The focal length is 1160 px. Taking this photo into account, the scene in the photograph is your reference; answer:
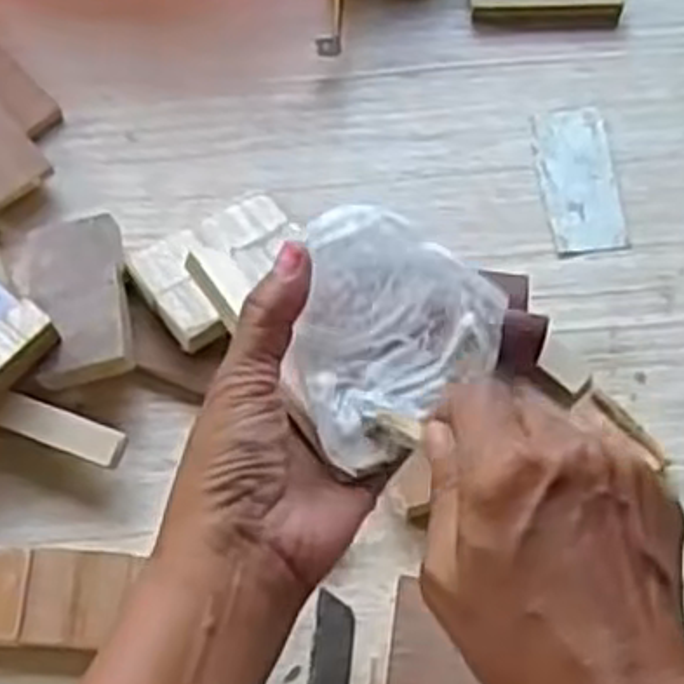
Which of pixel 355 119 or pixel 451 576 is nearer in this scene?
pixel 451 576

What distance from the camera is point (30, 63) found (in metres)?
0.61

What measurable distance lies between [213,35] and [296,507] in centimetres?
33.3

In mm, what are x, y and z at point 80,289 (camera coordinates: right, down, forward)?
(-120, -24, 535)

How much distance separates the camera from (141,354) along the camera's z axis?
1.773 ft

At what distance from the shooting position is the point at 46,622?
1.585ft

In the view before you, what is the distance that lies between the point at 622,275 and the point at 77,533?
285 millimetres

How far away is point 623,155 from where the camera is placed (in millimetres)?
592

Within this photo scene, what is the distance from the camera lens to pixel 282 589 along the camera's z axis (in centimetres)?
36.9

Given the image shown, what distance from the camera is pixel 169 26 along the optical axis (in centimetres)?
62.9

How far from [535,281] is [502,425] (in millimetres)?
237

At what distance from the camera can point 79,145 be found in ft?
1.96

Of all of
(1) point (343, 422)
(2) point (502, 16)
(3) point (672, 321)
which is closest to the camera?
(1) point (343, 422)

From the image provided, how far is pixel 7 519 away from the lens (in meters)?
0.52

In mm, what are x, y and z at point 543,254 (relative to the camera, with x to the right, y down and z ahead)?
(99, -42, 571)

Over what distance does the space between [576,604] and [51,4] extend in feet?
1.53

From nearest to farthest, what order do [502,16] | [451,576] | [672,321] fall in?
[451,576]
[672,321]
[502,16]

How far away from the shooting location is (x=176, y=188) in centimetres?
58.7

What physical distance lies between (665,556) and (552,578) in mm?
38

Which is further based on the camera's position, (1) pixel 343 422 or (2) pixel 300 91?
(2) pixel 300 91

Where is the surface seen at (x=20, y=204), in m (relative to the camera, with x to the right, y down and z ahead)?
(-0.160, -0.068, 0.577)

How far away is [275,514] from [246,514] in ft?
0.04
